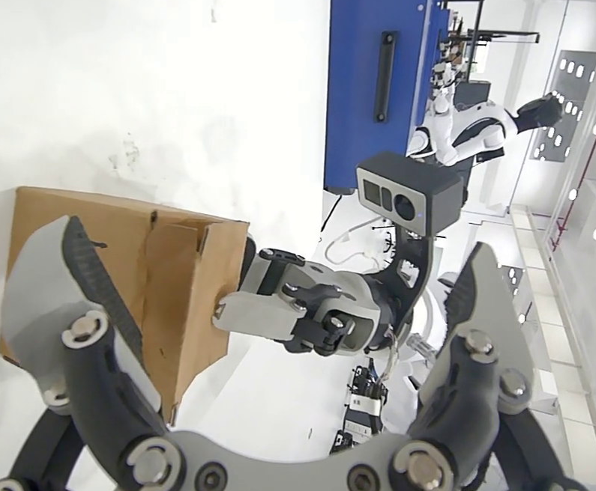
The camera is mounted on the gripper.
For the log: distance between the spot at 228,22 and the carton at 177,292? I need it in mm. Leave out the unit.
235
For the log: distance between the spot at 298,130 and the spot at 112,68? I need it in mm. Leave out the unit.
305
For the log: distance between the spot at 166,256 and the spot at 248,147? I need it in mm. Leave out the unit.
223
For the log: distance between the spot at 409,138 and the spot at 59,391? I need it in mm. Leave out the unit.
646
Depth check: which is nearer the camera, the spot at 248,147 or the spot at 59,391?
spot at 59,391
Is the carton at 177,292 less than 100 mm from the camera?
No
